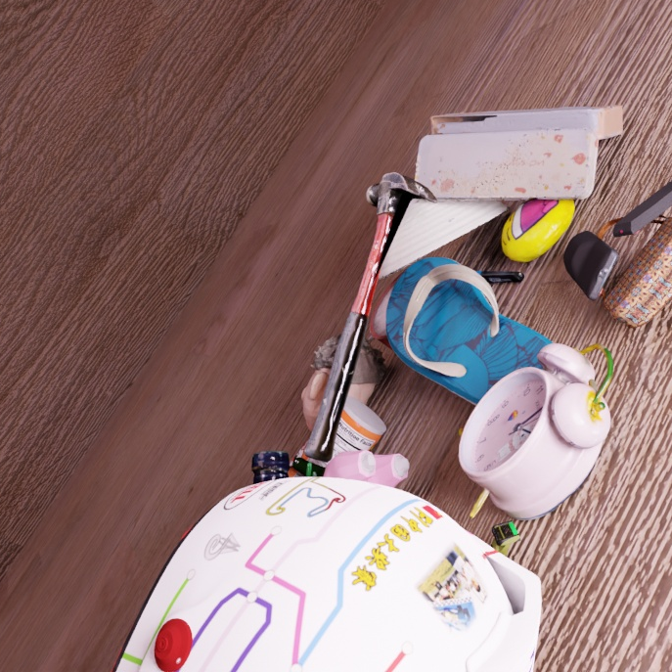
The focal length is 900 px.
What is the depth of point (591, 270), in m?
0.79
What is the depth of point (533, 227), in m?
0.93
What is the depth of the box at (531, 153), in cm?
98.5
